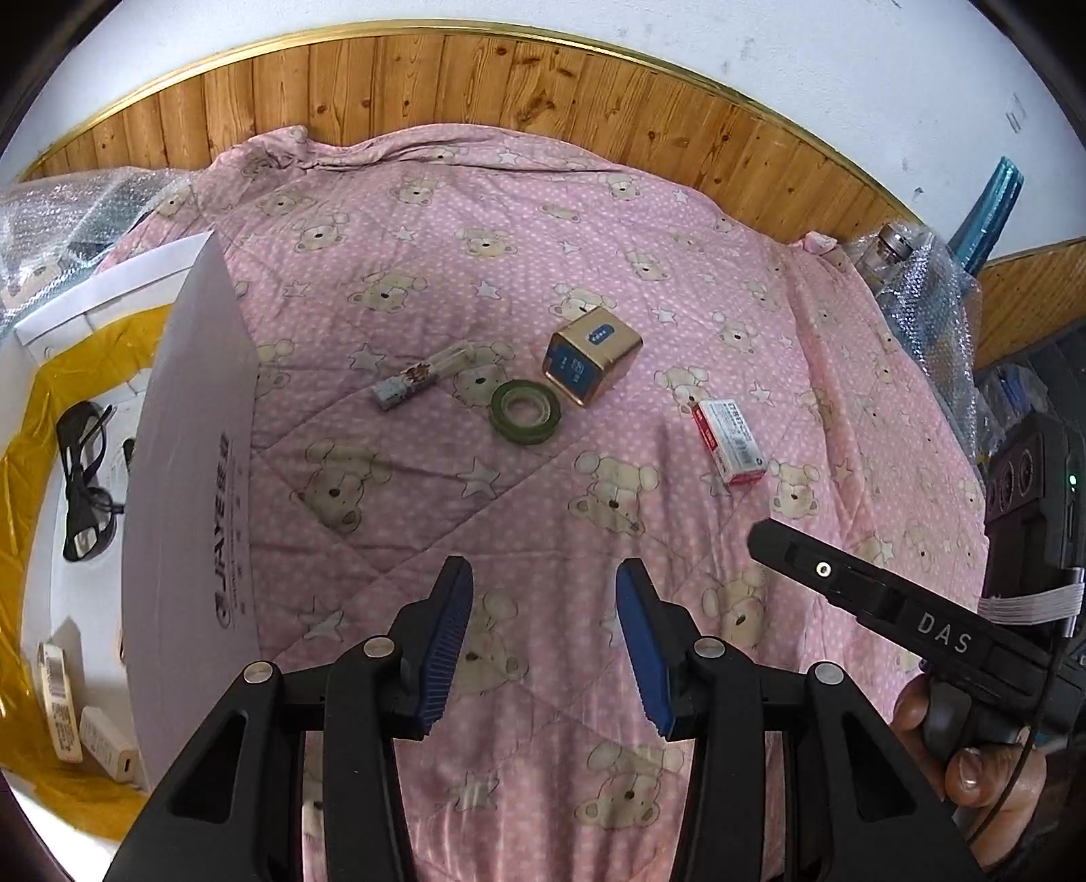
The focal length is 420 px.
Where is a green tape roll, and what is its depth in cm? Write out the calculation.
Location: (524, 410)
Opposite edges: (488, 404), (560, 419)
Apparent span = sqrt((560 - 488)**2 + (419 - 404)**2) = 74 px
Real span ~ 5.0 cm
Distance from the camera = focal length * real span / apparent span = 420 * 5.0 / 74 = 28.4 cm
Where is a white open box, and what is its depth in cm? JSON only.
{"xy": [190, 488], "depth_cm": 13.6}
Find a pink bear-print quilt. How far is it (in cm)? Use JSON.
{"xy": [474, 285], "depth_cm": 34.7}
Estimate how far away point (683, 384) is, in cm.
33.8
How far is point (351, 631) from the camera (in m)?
0.194
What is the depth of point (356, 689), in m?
0.064
